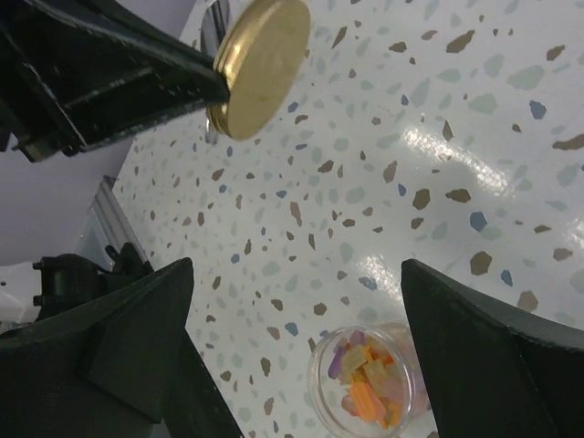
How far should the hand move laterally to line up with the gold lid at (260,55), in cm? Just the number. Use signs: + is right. -1.8
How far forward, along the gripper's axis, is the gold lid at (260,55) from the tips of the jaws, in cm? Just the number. 9.3
